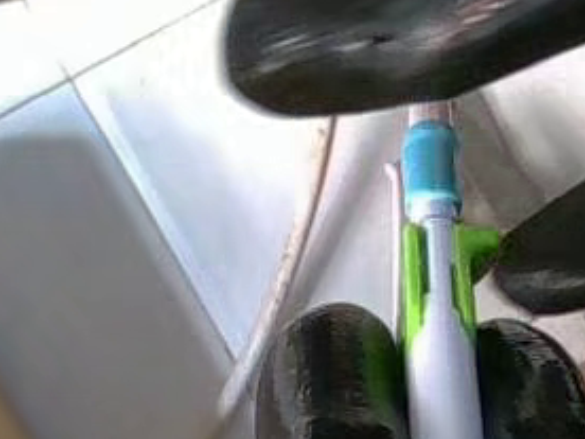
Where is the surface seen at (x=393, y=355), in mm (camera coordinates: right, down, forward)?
(11, 14, 89)

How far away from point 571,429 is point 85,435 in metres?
0.45

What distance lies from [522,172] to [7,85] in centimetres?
28.9

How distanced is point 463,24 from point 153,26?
0.44 metres

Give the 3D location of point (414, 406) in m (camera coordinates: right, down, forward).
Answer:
(0.012, 0.018, 0.080)

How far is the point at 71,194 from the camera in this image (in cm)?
48.8

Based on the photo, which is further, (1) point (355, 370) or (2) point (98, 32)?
(2) point (98, 32)

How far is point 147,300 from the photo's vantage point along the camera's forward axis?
48.7cm

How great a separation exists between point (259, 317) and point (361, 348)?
15.76 inches

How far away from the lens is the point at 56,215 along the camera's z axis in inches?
19.19

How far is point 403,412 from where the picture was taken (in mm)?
80

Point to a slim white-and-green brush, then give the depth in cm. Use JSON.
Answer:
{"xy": [444, 380], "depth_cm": 8.0}

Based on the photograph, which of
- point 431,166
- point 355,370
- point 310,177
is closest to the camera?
point 355,370

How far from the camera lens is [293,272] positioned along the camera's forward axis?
0.47m

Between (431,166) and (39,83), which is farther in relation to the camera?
(39,83)

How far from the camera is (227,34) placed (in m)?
0.09

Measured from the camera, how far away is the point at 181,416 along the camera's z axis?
486mm

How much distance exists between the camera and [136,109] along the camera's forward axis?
1.605ft
